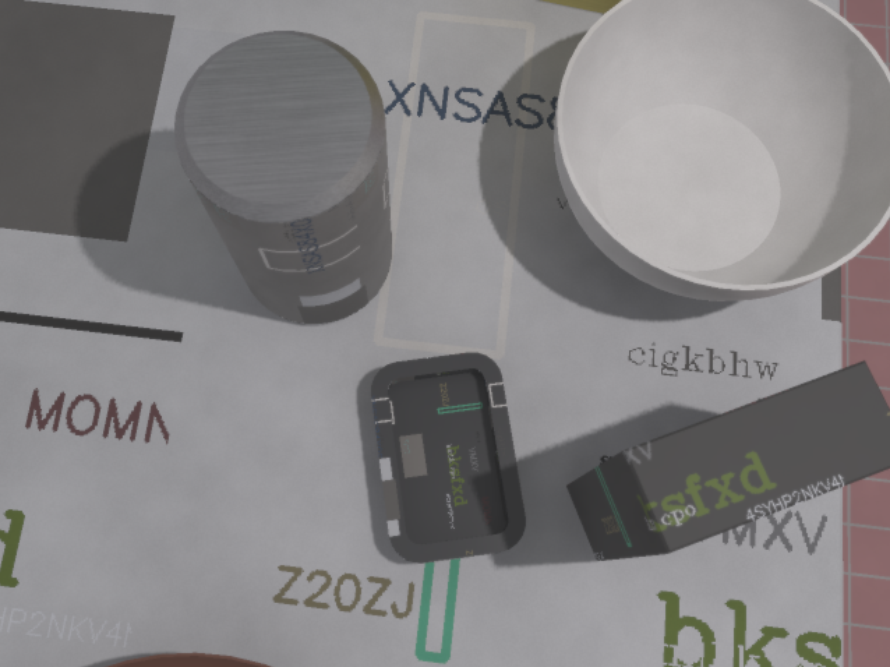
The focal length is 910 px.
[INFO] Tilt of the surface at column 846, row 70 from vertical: 10°
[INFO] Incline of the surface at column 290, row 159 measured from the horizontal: 0°
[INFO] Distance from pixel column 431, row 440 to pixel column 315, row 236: 11.4 centimetres
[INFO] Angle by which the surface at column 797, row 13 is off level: 85°
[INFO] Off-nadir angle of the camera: 15°
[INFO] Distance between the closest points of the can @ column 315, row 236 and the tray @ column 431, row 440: 2.9 centimetres
